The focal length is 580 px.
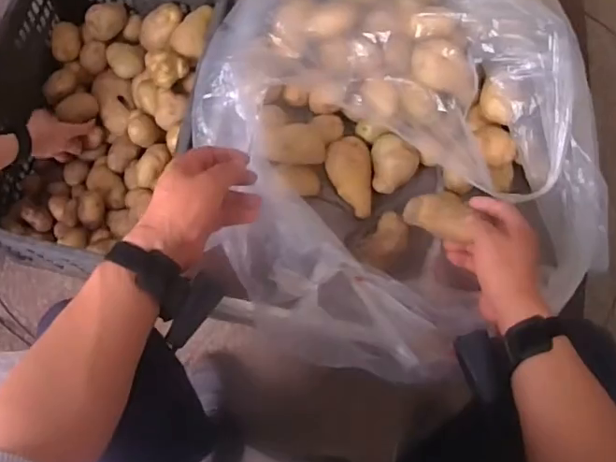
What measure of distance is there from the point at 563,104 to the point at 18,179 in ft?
2.743

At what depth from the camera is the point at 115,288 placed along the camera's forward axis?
0.436 metres

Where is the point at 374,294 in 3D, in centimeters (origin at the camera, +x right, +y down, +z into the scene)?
(7.3, 7.1, 63.7)

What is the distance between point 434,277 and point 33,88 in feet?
2.286

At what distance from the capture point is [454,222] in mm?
603

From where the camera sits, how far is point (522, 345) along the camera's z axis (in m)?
0.496

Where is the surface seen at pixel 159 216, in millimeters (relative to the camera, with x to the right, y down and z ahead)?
(-126, -11, 481)

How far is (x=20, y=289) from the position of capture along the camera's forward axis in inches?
36.93

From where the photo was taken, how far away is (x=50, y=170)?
918 millimetres

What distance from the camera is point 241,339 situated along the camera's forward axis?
95.9 centimetres

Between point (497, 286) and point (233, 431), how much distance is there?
0.316m

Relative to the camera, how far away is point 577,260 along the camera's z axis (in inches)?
25.82

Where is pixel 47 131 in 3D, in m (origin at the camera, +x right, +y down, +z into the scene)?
(-0.391, -0.140, 0.794)

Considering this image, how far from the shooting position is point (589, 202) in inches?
25.62

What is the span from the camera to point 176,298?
0.493 m
